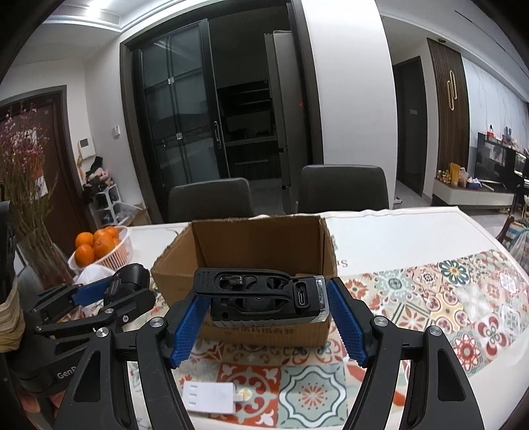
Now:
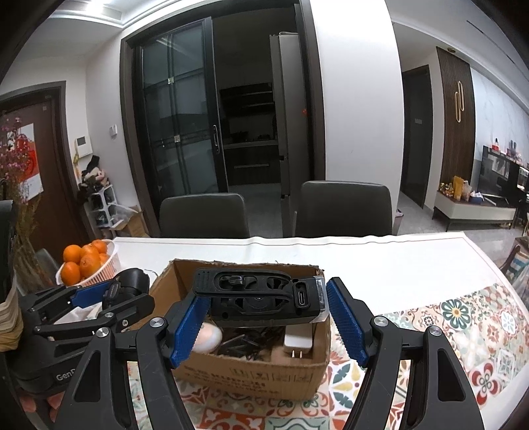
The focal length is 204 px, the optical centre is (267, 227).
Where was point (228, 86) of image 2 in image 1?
[226, 85]
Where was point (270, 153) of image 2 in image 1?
[269, 150]
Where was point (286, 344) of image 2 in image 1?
hidden
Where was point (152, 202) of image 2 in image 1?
[156, 199]
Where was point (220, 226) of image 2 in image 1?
[227, 208]
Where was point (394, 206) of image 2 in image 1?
[390, 189]
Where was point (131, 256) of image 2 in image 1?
[142, 241]
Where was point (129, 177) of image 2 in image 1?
[133, 175]
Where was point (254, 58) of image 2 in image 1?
[249, 57]
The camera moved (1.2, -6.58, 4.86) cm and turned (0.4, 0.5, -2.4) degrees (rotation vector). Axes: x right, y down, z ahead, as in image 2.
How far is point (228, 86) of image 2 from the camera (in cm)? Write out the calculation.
Match in image 1: (226, 85)
Lens distortion: too large to triangulate
Depth ~ 271.4 cm
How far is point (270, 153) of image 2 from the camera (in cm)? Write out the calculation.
Match in image 1: (269, 150)
Lens distortion: small
Corrected for the turn = (269, 150) rotated by (-0.4, -0.5, 2.4) degrees = (270, 152)
Shift in y = 152 - 153 = -1 px, too small to triangulate
Depth ~ 310.1 cm
